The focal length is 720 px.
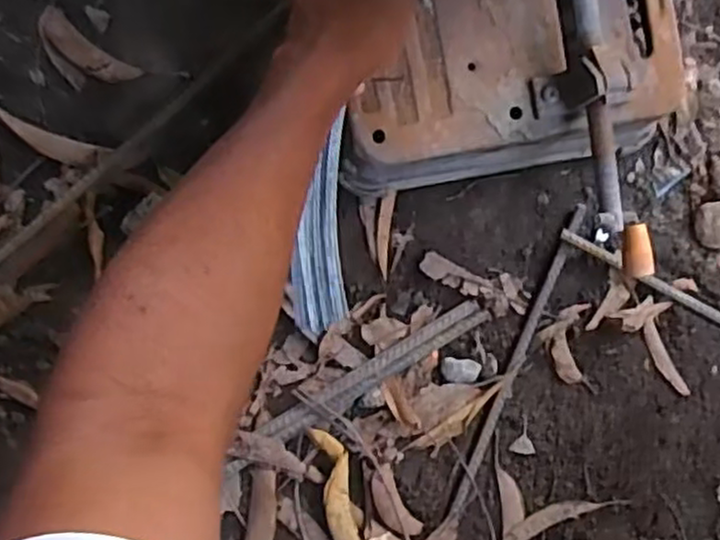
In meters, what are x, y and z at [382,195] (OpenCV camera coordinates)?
(0.021, -0.060, 0.626)

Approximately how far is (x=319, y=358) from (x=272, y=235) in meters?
0.284

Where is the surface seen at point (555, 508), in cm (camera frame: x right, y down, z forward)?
(17.7, 21.5, 61.6)

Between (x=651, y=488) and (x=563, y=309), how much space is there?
183 mm

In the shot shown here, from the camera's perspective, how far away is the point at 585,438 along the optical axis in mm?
624

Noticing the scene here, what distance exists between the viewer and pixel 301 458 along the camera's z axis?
608mm

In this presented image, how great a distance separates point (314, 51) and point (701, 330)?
431mm

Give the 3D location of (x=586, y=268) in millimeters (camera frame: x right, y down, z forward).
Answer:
(200, 1, 633)

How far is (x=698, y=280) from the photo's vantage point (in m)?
0.637

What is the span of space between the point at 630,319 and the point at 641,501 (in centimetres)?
16.6

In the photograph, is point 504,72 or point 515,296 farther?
point 515,296

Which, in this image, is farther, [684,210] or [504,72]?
[684,210]

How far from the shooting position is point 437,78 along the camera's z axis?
55.9 centimetres

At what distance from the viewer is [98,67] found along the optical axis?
60.7 cm

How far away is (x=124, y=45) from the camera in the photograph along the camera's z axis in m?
0.613

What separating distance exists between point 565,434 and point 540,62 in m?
0.312

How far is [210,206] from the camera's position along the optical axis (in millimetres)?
330

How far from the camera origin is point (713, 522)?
0.621 meters

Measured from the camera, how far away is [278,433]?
0.603 m

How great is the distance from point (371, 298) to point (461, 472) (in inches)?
6.80

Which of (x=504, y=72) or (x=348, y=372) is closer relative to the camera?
(x=504, y=72)
